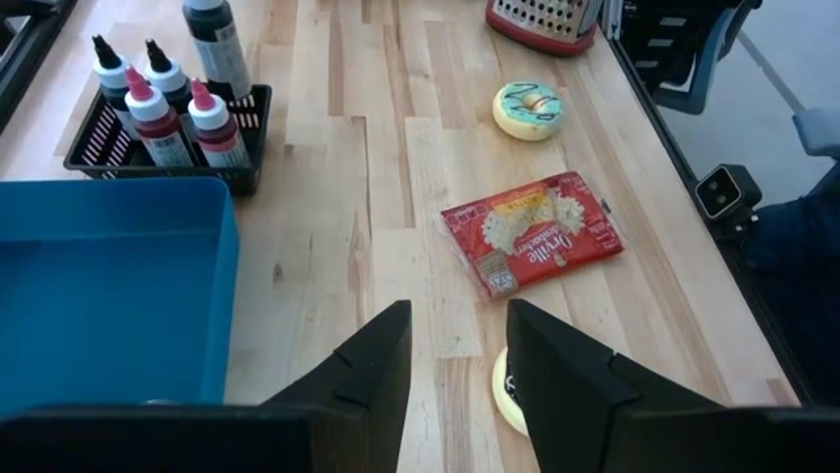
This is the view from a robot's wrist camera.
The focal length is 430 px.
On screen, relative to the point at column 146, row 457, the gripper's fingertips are higher.
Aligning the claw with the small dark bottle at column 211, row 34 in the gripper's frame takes 18 cm left and 9 cm up.
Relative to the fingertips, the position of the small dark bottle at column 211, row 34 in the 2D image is higher.
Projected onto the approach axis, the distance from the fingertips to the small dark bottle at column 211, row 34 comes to 26 cm.
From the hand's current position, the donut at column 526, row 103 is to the right.
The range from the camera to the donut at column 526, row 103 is 49 cm.
